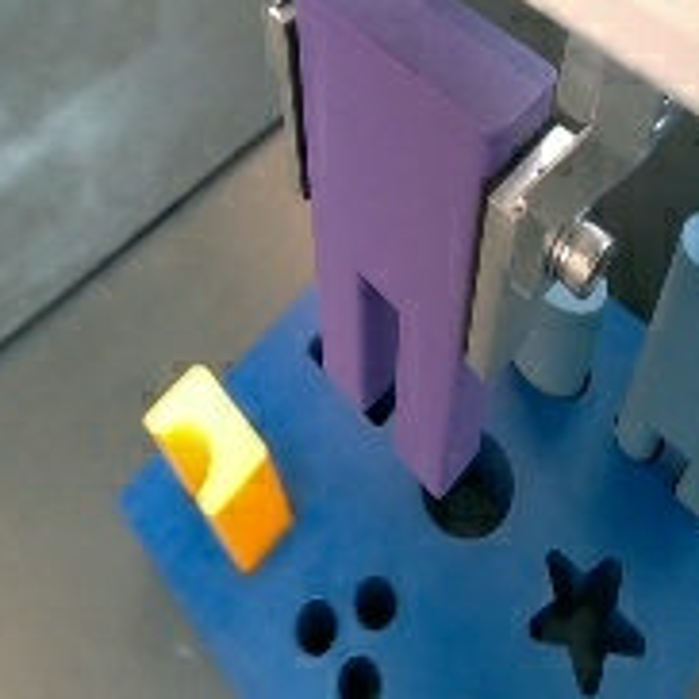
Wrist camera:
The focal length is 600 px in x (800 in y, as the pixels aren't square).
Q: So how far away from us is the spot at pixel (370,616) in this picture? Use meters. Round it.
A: 0.28 meters.
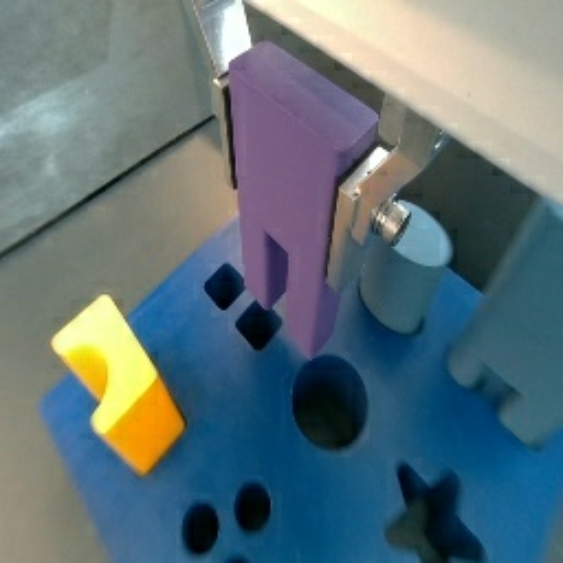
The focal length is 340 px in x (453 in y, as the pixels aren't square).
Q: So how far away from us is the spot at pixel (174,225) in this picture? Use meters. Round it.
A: 0.33 meters.
